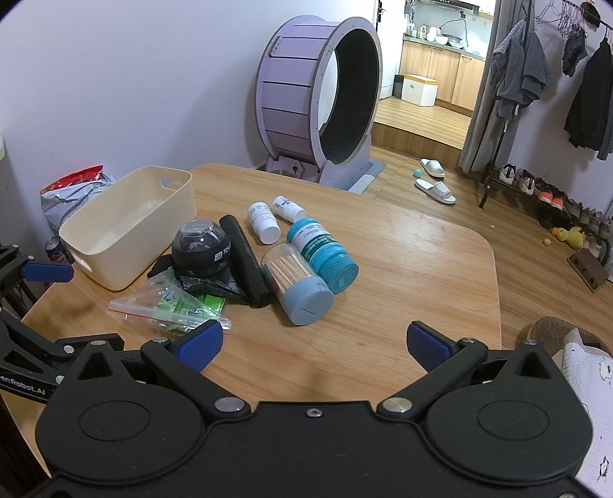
What's the 3D distance point 513,182 to point 184,136?
[a] 0.831 m [b] 1.748 m [c] 0.395 m

b

How far would I have to move to get from point 272,253 to point 413,264 in a straight line?
[a] 0.270 m [b] 0.186 m [c] 0.392 m [d] 0.128 m

b

Depth reading at point 272,253?
[a] 0.060 m [b] 0.103 m [c] 0.177 m [d] 0.304 m

d

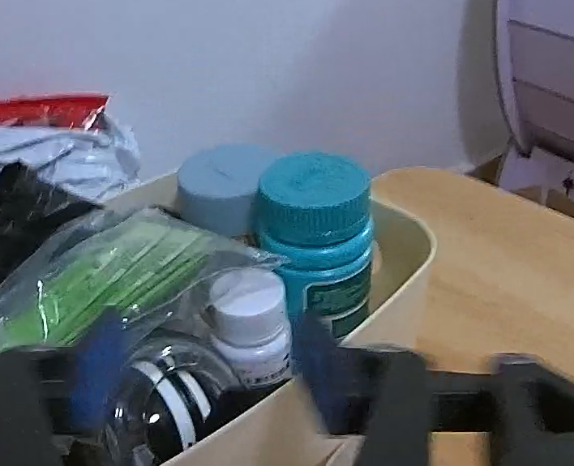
What's the 3D distance point 35,308 to point 345,148?
[a] 1.802 m [b] 0.889 m [c] 0.438 m [d] 3.656 m

b

How far would I have to move to get from point 374,40 to point 462,96 in a straight line?
[a] 0.295 m [b] 0.796 m [c] 0.484 m [d] 1.309 m

a

Depth reading at point 451,113?
[a] 1.182 m [b] 2.327 m

a

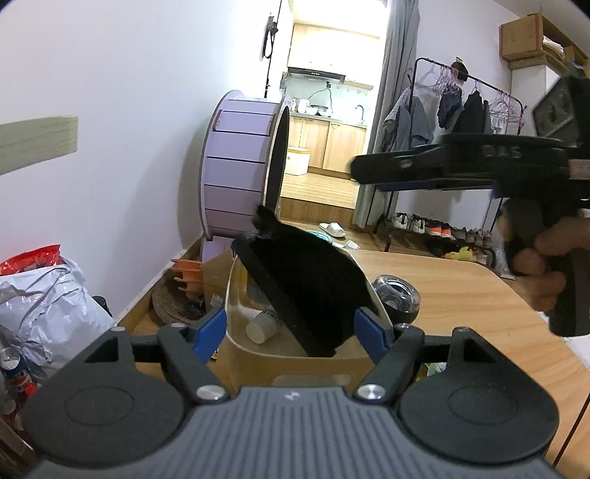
What's the 3D distance point 359,142 to point 201,88?
[a] 2.629 m [b] 1.428 m [c] 0.775 m

a

How far would I have to move to get from point 256,84 to point 193,179 in a straight line?
[a] 0.831 m [b] 1.243 m

b

Depth reading at point 256,84?
[a] 0.466 m [b] 0.957 m [c] 1.963 m

c

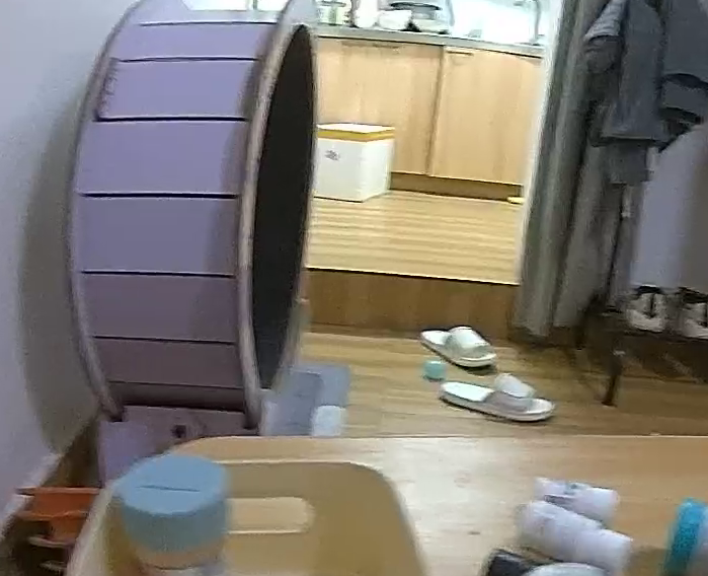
What's the 3D distance point 171,268 to point 155,543?
[a] 0.444 m [b] 0.824 m [c] 2.828 m [d] 1.526 m

b

How far would I have to move to get from point 192,327 to point 676,217 in a straight line?
[a] 0.349 m [b] 1.476 m [c] 0.718 m

b

Depth reading at point 654,10?
[a] 3.027 m [b] 1.691 m

b

